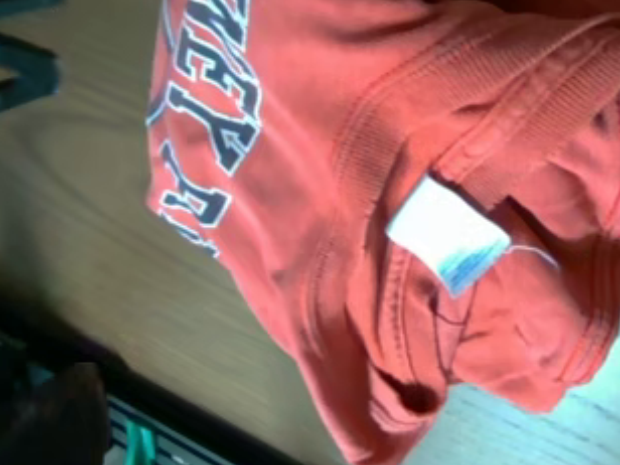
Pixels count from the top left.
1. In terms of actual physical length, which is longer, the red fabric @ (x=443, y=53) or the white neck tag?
the red fabric
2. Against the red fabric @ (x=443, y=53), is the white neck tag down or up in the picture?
down
